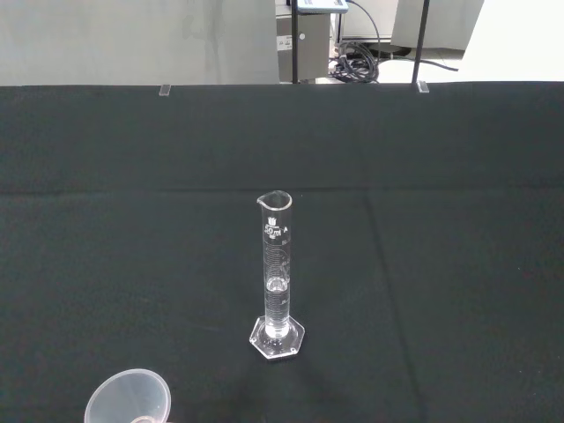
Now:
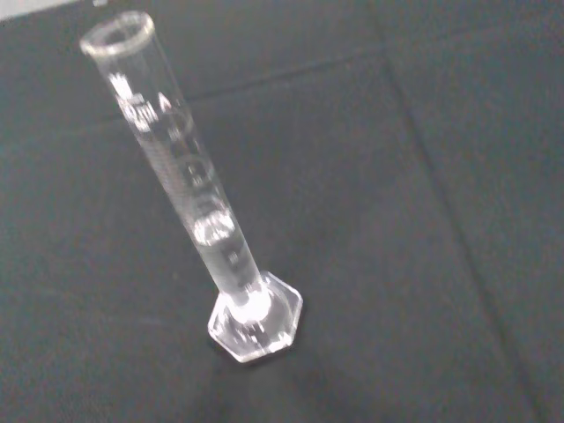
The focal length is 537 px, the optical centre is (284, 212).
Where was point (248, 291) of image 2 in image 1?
[283, 321]
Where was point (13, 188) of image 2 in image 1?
[112, 221]
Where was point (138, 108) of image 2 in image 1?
[275, 230]
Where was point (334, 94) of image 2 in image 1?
[333, 206]
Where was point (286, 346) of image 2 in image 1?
[294, 355]
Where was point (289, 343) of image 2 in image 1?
[295, 353]
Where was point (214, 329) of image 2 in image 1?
[252, 338]
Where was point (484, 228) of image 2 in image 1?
[409, 310]
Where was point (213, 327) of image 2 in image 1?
[252, 337]
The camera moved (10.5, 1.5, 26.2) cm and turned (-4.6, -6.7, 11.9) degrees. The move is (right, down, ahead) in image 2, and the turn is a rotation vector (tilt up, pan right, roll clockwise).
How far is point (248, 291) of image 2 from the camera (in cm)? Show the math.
Same point in image 1: (283, 321)
Lens distortion: small
With the camera's turn undone = (283, 321) rotated by (4.6, 6.7, -11.9) degrees = (363, 269)
Disparity in x = 363 − 248 = 115 px
Pixels from centre = 363 − 284 = 79 px
Depth = (focal length × move right − pixels from centre × move ahead) ÷ disparity = (537 × 10.5 − 79 × 26.2) ÷ 115 = (5638.5 − 2069.8) ÷ 115 = 3568.7 ÷ 115 = 31.0 cm
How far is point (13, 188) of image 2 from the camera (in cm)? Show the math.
Same point in image 1: (112, 221)
Lens distortion: small
With the camera's turn undone = (112, 221) rotated by (4.6, 6.7, -11.9) degrees = (180, 206)
Disparity in x = 180 − 13 = 167 px
Pixels from centre = 180 − 284 = -104 px
Depth = (focal length × move right − pixels from centre × move ahead) ÷ disparity = (537 × 10.5 − (-104) × 26.2) ÷ 167 = (5638.5 − (-2724.8)) ÷ 167 = 8363.3 ÷ 167 = 50.1 cm
